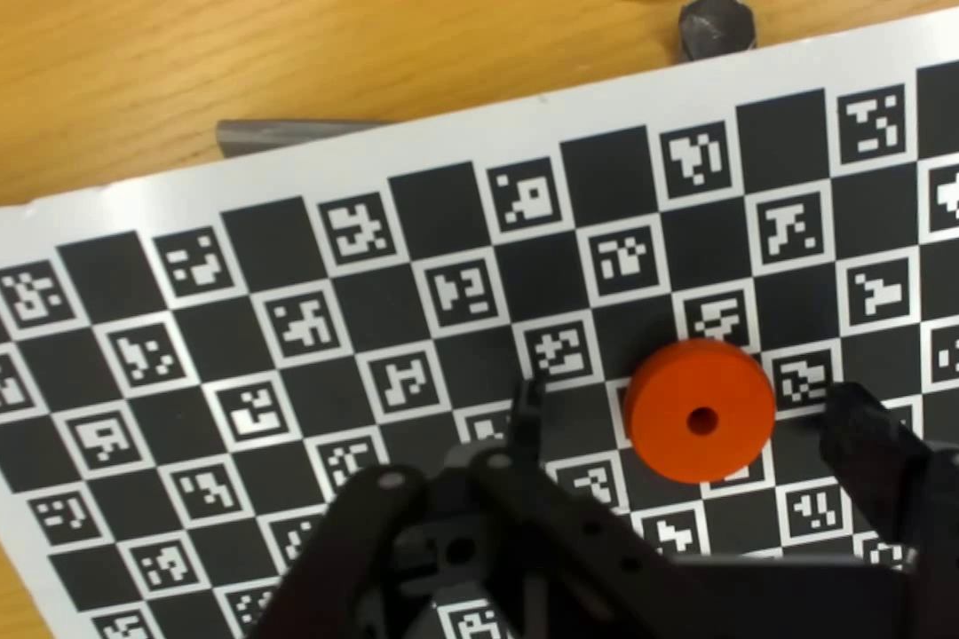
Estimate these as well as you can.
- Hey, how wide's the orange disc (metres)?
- Approximately 0.04 metres
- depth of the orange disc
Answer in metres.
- Approximately 0.16 metres
